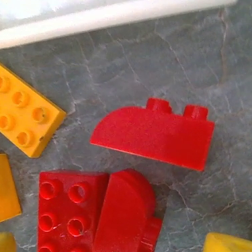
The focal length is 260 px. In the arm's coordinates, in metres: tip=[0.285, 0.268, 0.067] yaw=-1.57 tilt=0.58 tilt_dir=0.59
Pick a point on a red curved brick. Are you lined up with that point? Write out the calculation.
Red curved brick: at (122, 233)
Going straight down, the gripper lands at: (123, 233)
Error right in the picture ~ -0.001 m
Error up in the picture ~ 0.000 m
Picture right, in the arm's axes = (cos(yaw), sin(yaw)) = (cos(-1.57), sin(-1.57)) = (0.001, -1.000)
Picture up, in the arm's axes = (-sin(yaw), cos(yaw)) = (1.000, 0.001)
Move = error right * picture right + error up * picture up = -0.001 * (0.001, -1.000) + 0.000 * (1.000, 0.001) = (0.000, 0.001) m
New position = tip + move = (0.285, 0.268) + (0.000, 0.001) = (0.285, 0.269) m
Length of the move = sqrt(0.000**2 + 0.001**2) = 0.001 m
Lined up (within 0.02 m)? 0.001 < 0.02, so yes
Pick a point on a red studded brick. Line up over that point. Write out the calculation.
Red studded brick: at (67, 244)
Going straight down, the gripper lands at: (123, 233)
Error right in the picture ~ -0.032 m
Error up in the picture ~ -0.012 m
Picture right, in the arm's axes = (cos(yaw), sin(yaw)) = (cos(-1.57), sin(-1.57)) = (0.001, -1.000)
Picture up, in the arm's axes = (-sin(yaw), cos(yaw)) = (1.000, 0.001)
Move = error right * picture right + error up * picture up = -0.032 * (0.001, -1.000) + (-0.012) * (1.000, 0.001) = (-0.012, 0.032) m
New position = tip + move = (0.285, 0.268) + (-0.012, 0.032) = (0.273, 0.300) m
Length of the move = sqrt((-0.012)**2 + 0.032**2) = 0.034 m
Lined up before moving (within 0.02 m)? 0.034 >= 0.02, so no
